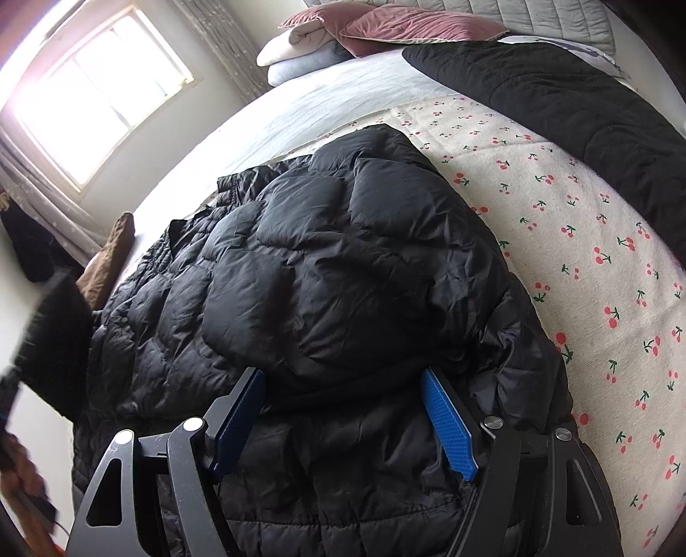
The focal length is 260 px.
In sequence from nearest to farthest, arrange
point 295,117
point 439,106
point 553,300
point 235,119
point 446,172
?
point 553,300 → point 446,172 → point 439,106 → point 295,117 → point 235,119

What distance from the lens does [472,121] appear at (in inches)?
9.28

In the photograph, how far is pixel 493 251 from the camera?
0.356 ft

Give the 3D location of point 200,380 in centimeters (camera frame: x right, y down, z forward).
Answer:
(-8.3, 4.6, 13.1)

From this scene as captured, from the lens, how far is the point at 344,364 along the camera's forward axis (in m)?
0.114

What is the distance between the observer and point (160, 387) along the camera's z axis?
148 millimetres

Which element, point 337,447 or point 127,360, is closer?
point 337,447

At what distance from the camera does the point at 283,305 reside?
5.23 inches

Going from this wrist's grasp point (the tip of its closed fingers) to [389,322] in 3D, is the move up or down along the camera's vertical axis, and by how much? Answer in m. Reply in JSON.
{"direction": "up", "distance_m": 0.027}

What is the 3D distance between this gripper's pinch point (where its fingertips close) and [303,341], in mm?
28

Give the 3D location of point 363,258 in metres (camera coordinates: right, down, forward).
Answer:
(0.009, -0.020, 0.124)

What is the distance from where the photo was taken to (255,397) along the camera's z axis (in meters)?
0.102

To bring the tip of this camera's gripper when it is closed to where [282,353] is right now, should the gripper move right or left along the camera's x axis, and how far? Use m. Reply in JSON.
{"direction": "left", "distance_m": 0.031}

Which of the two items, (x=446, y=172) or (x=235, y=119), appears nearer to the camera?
(x=446, y=172)

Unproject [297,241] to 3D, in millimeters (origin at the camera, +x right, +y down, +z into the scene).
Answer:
(-27, -33, 147)

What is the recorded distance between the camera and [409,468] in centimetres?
9.3

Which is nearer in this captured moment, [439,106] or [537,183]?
[537,183]

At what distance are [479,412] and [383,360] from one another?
0.160 feet

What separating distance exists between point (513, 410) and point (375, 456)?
0.200 feet

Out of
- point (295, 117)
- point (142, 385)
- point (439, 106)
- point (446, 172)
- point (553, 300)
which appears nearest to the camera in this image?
point (553, 300)

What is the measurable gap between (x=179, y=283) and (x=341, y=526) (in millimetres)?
208

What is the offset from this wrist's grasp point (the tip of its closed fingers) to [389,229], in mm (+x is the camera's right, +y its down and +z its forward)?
(22, -73, 1)

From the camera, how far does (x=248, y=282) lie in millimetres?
146

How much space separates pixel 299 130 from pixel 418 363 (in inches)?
18.68

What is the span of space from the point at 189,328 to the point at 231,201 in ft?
0.693

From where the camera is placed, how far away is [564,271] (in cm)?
12.1

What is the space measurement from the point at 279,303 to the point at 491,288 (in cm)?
10.2
